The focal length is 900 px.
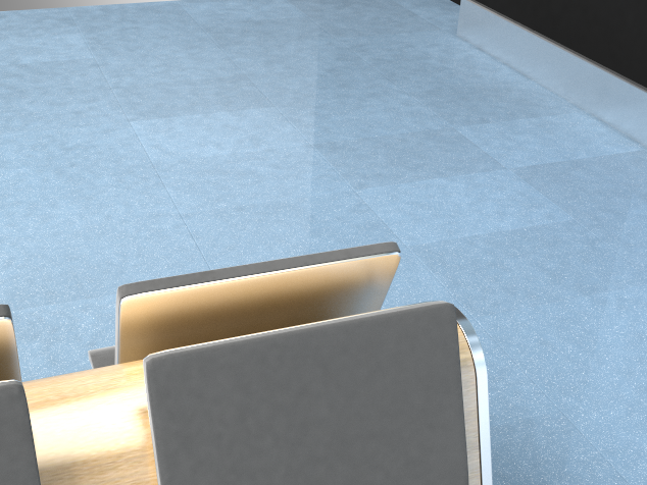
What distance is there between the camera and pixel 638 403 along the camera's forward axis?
2.64 meters

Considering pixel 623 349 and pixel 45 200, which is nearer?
pixel 623 349

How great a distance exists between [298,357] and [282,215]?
224cm

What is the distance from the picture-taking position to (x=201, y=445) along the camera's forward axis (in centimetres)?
129

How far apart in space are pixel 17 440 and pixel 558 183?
3110 mm

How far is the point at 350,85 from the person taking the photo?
488cm

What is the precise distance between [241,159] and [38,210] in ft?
3.05

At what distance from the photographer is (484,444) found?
1.55m

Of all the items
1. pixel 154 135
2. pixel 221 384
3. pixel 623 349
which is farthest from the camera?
pixel 154 135

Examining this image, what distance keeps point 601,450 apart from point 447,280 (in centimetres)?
90

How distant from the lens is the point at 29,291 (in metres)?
2.99

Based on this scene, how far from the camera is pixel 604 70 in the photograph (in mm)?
4508

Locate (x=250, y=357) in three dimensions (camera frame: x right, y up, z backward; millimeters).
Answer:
(-106, -166, -1302)

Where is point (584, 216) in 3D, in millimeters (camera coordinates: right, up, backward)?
(1042, 104, -3660)

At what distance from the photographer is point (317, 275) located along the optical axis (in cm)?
153

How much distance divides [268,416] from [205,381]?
0.11 metres

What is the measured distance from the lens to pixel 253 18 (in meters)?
5.89

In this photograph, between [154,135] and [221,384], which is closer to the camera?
[221,384]

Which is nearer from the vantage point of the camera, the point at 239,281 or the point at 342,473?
the point at 342,473

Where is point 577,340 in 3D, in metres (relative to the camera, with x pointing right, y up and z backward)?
(0.81, -0.31, -2.90)

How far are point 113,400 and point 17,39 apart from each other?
14.7 ft

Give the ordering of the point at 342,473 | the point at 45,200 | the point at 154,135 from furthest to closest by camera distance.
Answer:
the point at 154,135 → the point at 45,200 → the point at 342,473

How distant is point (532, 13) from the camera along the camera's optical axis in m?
5.62
